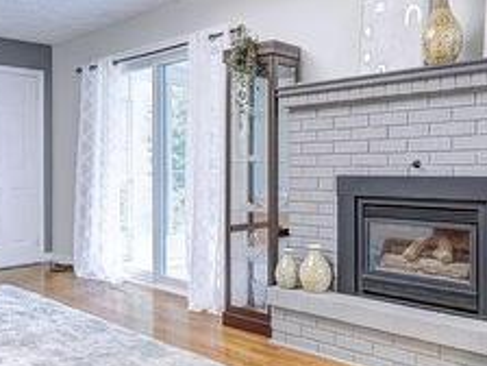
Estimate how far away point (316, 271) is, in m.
3.31
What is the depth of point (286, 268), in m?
3.44
